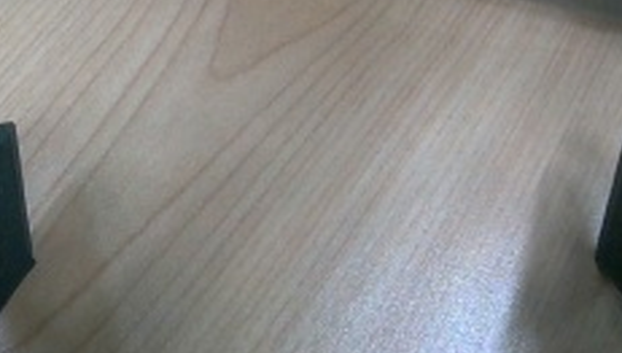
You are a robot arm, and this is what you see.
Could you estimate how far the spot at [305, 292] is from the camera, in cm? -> 9.5
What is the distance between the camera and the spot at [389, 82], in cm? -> 10.9
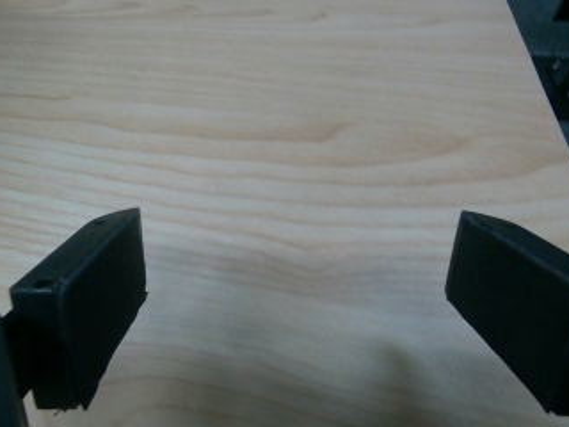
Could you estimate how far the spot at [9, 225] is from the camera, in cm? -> 13.7
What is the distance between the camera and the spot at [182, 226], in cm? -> 13.9
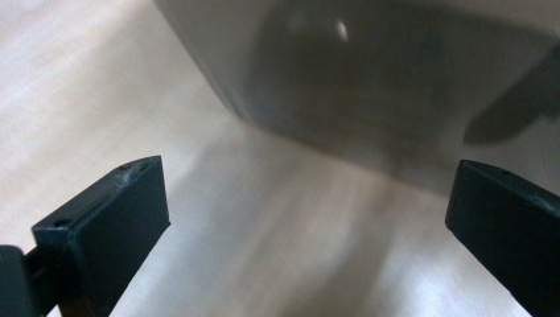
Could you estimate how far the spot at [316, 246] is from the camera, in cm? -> 13.5
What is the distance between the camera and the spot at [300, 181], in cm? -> 14.8
